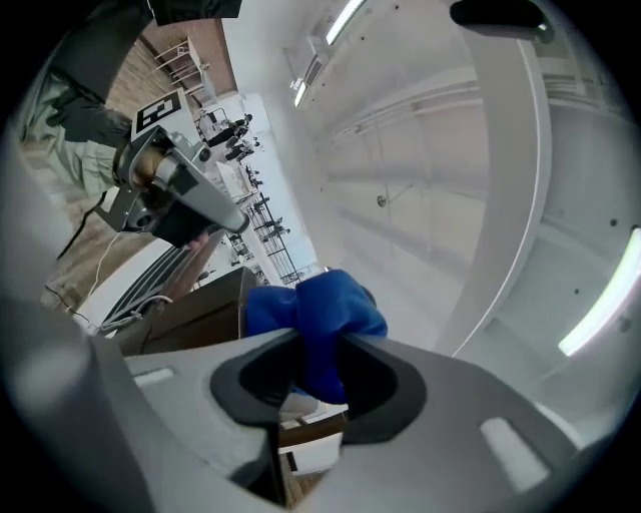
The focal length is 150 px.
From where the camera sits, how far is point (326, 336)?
80mm

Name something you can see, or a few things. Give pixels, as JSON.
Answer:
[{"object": "cloth", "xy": [322, 318]}]
